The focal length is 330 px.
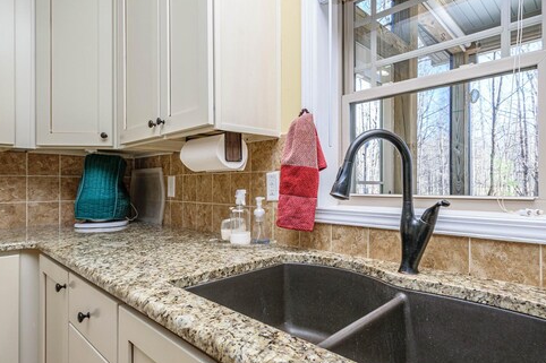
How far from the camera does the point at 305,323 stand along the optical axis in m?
1.02

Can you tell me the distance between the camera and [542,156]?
2.65 ft

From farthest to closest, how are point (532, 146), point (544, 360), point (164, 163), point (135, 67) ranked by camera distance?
point (164, 163) > point (135, 67) > point (532, 146) > point (544, 360)

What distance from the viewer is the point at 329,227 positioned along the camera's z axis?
45.5 inches

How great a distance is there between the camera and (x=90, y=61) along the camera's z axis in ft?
5.89

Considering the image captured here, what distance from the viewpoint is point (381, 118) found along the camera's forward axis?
1.25 meters

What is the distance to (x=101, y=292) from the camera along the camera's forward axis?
3.08ft

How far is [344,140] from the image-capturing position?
1303mm

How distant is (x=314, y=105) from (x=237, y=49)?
336 millimetres

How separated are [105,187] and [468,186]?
1.74 metres

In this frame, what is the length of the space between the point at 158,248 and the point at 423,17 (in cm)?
126

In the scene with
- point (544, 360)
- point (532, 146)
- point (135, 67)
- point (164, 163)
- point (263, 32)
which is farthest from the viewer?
point (164, 163)

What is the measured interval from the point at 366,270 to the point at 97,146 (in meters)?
1.50

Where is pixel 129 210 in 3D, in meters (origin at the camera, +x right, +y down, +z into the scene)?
(-0.92, 0.20, 2.27)

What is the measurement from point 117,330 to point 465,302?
829mm

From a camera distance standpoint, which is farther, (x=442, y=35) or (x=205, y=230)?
(x=205, y=230)

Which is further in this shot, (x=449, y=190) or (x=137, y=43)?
(x=137, y=43)

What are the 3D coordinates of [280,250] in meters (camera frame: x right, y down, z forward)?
(0.03, 0.25, 1.18)

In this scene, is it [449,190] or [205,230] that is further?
[205,230]

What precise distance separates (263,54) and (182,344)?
107cm

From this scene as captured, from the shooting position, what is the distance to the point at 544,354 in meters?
0.55

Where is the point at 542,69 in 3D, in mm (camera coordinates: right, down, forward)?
(706, -295, 817)

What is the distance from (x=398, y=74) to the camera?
1202 millimetres
